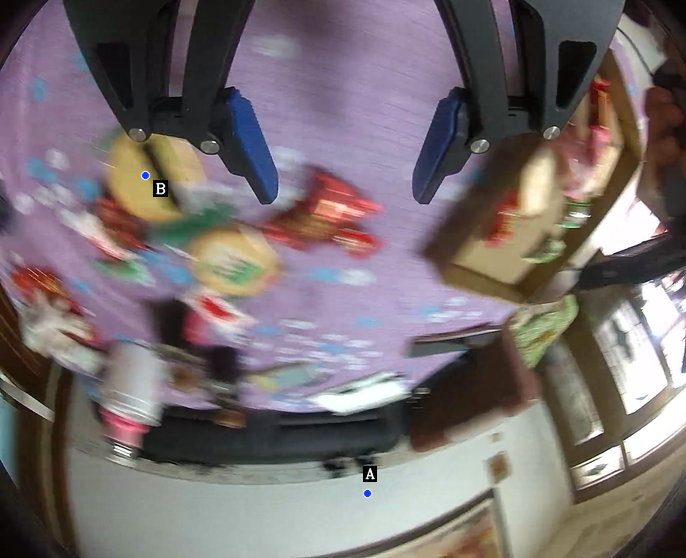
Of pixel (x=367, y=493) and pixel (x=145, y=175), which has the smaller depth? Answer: Pixel (x=145, y=175).
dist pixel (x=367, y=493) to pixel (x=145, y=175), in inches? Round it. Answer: 74 inches.
